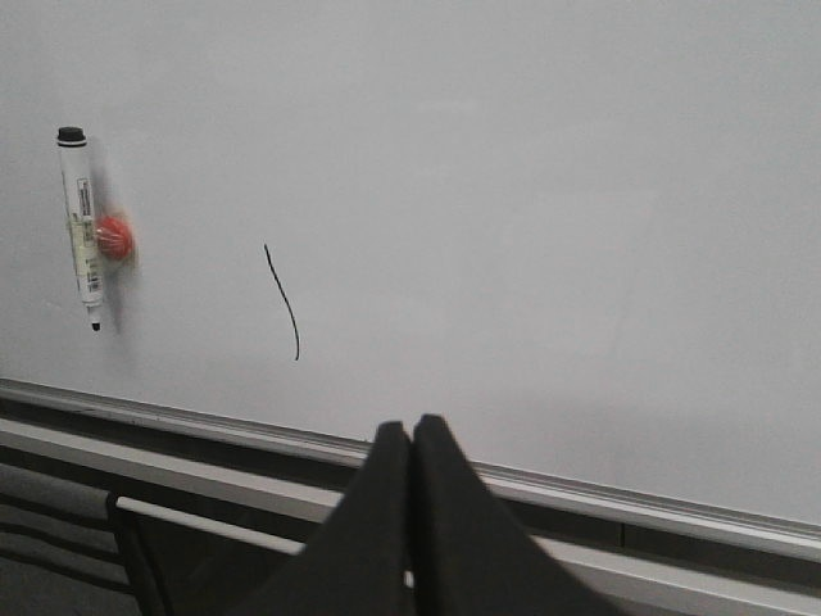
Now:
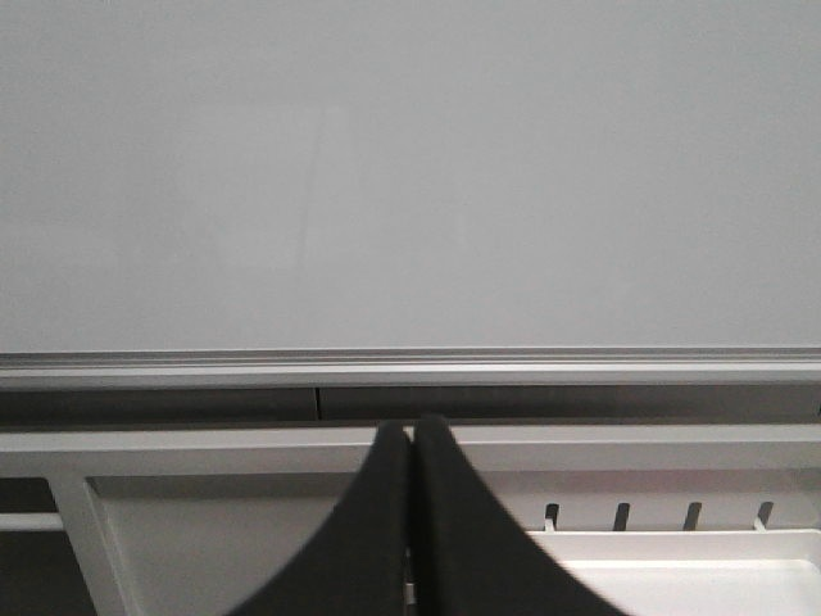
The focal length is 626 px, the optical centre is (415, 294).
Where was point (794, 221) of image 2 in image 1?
out of view
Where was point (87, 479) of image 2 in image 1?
hidden
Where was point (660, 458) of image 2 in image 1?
out of view
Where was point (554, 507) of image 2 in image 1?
out of view
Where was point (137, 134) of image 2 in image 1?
[532, 305]
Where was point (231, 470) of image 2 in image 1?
hidden
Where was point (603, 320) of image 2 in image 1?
out of view
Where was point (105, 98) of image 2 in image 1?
[512, 278]
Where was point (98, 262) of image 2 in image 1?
[485, 395]
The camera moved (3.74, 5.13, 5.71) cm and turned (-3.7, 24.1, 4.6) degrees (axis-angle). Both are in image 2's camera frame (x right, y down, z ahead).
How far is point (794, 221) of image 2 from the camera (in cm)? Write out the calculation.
Same point in image 1: out of view, so can't triangulate
Estimated depth ≈ 29.3 cm
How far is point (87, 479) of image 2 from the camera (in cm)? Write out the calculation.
Same point in image 1: hidden, so can't triangulate
Estimated depth ≈ 34.5 cm
